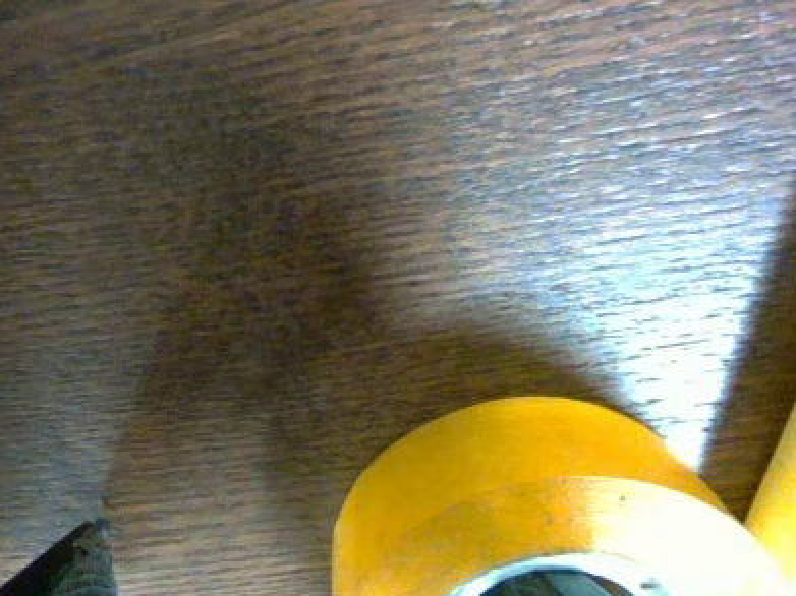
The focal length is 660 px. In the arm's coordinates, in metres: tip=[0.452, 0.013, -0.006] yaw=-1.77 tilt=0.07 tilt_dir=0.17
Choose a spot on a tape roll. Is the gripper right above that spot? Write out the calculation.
Tape roll: pixel (534, 483)
Going straight down, the gripper lands at: (302, 543)
Gap right in the image ≈ 0.026 m
Gap up in the image ≈ 0.023 m
Image right, in the arm's axes = (cos(yaw), sin(yaw)) = (cos(-1.77), sin(-1.77)) = (-0.198, -0.980)
Image up, in the arm's axes = (-sin(yaw), cos(yaw)) = (0.980, -0.198)
Move = gap right * image right + gap up * image up = 0.026 * (-0.198, -0.980) + 0.023 * (0.980, -0.198) = (0.017, -0.030) m
Goal = tip + move = (0.452, 0.013) + (0.017, -0.030) = (0.469, -0.017) m
Distance to move = sqrt(0.017^2 + (-0.030)^2) = 0.034 m
Lined up (within 0.02 m)? 0.034 >= 0.02, so no
